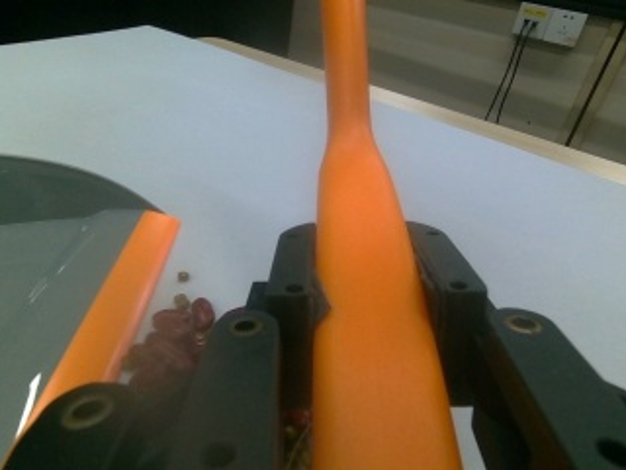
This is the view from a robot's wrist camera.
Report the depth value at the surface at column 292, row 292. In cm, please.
The surface at column 292, row 292 sits about 8.1cm away.
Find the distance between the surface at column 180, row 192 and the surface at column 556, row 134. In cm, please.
My estimate is 133.9cm.
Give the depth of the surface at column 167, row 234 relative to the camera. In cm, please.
20.0cm or so.
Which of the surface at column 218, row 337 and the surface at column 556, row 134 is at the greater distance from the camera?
The surface at column 556, row 134 is the farther one.
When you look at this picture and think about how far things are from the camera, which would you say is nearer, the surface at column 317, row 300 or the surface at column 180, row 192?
Pretty sure it's the surface at column 317, row 300.
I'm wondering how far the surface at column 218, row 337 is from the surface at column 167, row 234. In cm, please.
About 14.2cm apart.
